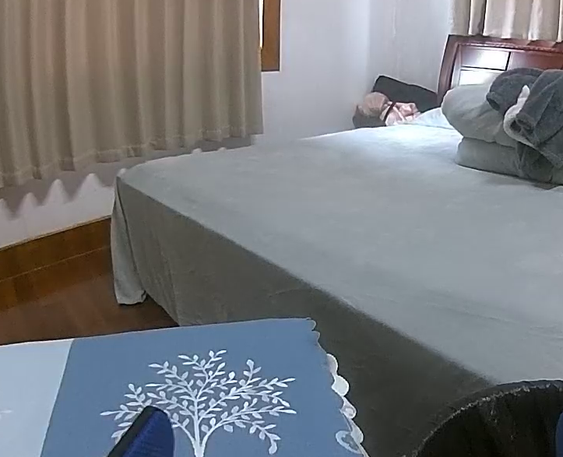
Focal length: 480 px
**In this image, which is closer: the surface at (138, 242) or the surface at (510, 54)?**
The surface at (138, 242) is nearer the lens.

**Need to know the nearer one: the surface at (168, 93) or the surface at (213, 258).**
Closer: the surface at (213, 258)

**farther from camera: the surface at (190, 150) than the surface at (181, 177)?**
Yes

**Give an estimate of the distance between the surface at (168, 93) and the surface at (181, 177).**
About 0.85 meters.

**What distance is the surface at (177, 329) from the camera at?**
About 0.62 meters from the camera.

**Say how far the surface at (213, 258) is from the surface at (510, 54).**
I'd say 2.15 meters.

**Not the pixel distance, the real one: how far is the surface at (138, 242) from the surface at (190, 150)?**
Best guess: 0.83 meters.

